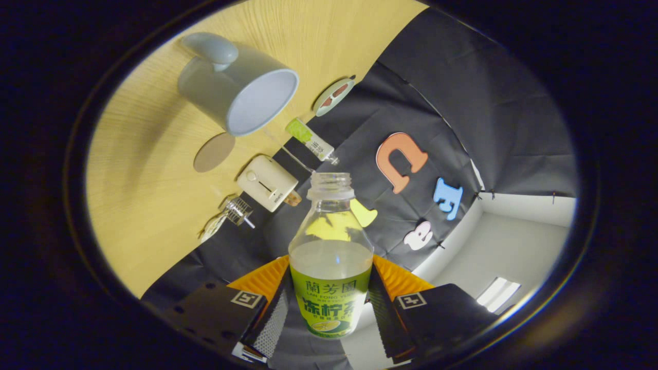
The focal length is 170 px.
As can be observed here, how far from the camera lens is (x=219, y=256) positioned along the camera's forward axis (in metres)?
0.76

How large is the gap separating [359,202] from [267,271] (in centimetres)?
78.5

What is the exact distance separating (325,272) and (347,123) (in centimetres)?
76.1

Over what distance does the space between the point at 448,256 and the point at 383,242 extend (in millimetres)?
973

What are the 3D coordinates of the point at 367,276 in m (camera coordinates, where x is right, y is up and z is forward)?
(0.023, -0.070, 0.098)

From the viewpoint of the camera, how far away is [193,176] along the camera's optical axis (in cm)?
27.1

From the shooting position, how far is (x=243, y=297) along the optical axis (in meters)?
0.06

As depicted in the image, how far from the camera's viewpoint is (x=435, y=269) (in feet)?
4.14

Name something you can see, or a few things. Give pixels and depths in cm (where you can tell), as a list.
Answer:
- wooden tabletop [144,195]
- small white toaster [267,183]
- grey cup [239,82]
- bottle [330,267]: 8.7 cm
- round brown coaster [214,152]: 28.0 cm

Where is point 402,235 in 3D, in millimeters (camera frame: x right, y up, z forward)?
(460, -363, 1004)

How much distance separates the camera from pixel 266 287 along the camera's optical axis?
0.252 ft

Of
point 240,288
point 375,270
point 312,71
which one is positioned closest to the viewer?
point 240,288

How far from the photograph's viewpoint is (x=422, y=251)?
109.5cm

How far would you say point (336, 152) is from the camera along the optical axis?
0.76 metres

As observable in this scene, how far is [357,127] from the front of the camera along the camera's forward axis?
29.07 inches

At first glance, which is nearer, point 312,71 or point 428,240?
point 312,71

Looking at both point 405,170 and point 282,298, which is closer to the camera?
point 282,298

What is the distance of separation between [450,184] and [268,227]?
3.987 ft
